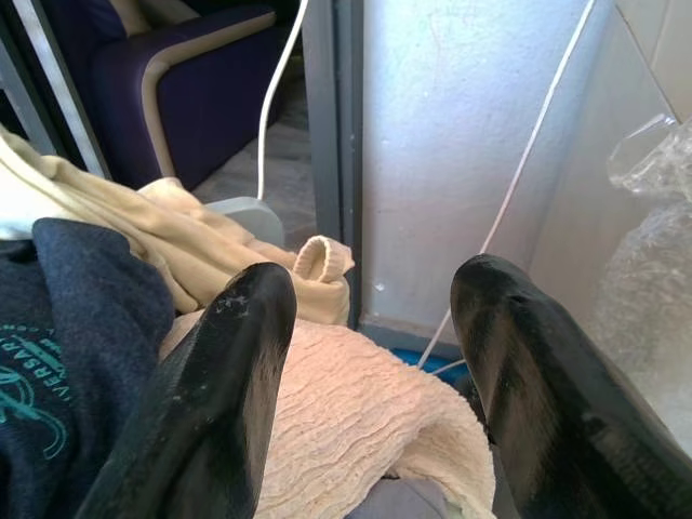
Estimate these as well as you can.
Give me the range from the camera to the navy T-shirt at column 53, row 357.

13.9 cm

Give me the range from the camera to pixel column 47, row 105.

106.1 cm

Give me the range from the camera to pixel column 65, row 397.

13.0 cm

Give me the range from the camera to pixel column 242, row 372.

6.3 cm

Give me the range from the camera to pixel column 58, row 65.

105.4 cm

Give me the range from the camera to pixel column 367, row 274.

101.7 cm

